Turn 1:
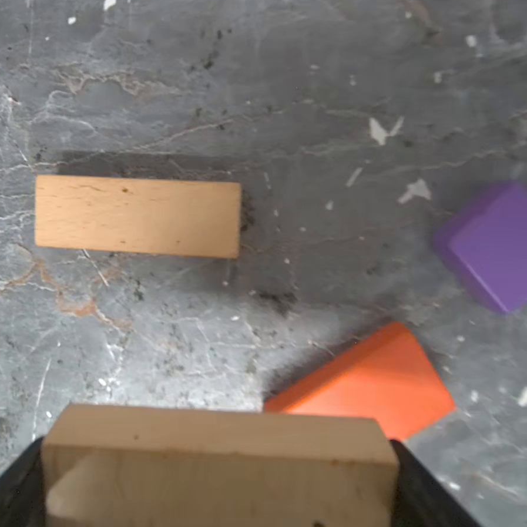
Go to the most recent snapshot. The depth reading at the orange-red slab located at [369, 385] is 13.4 centimeters.
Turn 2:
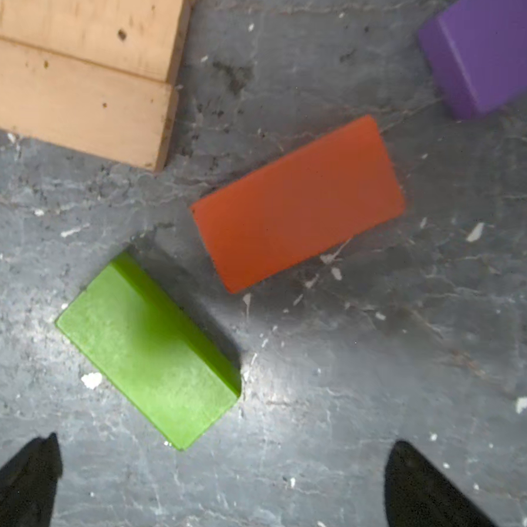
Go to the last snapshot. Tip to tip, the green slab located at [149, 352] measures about 5.9 centimeters.
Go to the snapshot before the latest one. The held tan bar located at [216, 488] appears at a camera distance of 8.3 centimeters.
